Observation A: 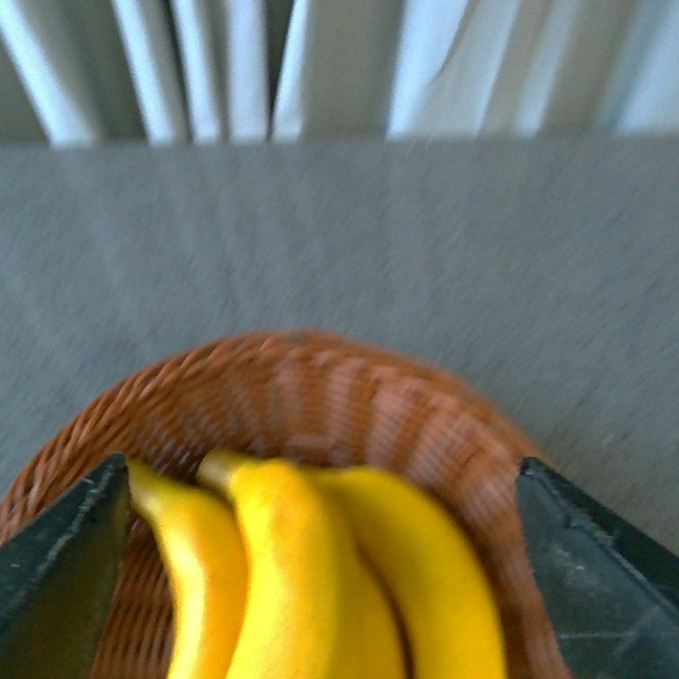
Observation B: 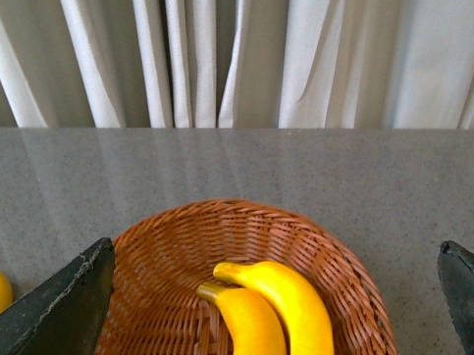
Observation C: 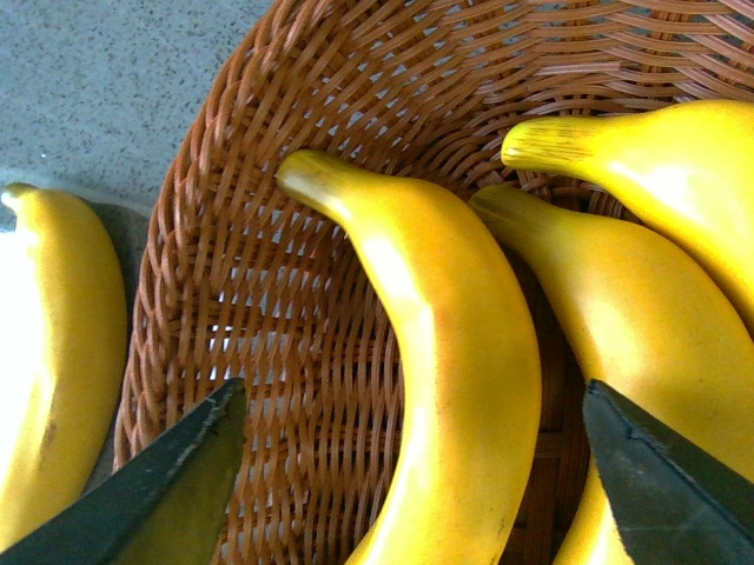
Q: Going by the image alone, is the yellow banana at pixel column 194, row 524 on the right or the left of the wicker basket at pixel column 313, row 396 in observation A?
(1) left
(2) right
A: 1
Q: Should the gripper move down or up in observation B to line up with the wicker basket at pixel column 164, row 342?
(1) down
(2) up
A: 1
